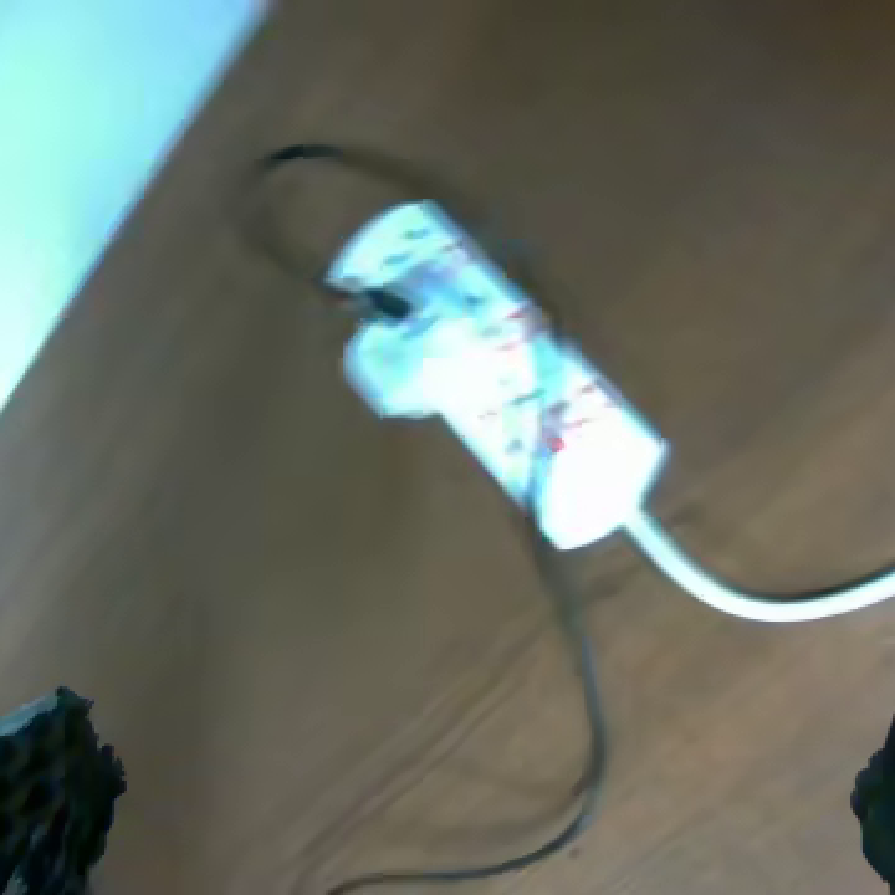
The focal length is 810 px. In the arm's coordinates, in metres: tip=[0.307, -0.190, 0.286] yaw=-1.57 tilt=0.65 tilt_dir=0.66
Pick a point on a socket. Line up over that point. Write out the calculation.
Socket: at (491, 374)
Where the gripper would land: (778, 567)
Offset right in the picture ≈ -0.131 m
Offset up in the picture ≈ 0.091 m
Picture right, in the arm's axes = (cos(yaw), sin(yaw)) = (cos(-1.57), sin(-1.57)) = (0.001, -1.000)
Picture up, in the arm's axes = (-sin(yaw), cos(yaw)) = (1.000, 0.001)
Move = offset right × picture right + offset up × picture up = -0.131 × (0.001, -1.000) + 0.091 × (1.000, 0.001) = (0.091, 0.131) m
Target = tip + move = (0.307, -0.190) + (0.091, 0.131) = (0.398, -0.059) m
Length of the move = √(0.091² + 0.131²) = 0.160 m
Lined up before the move (within 0.02 m)? 0.160 ≥ 0.02, so no
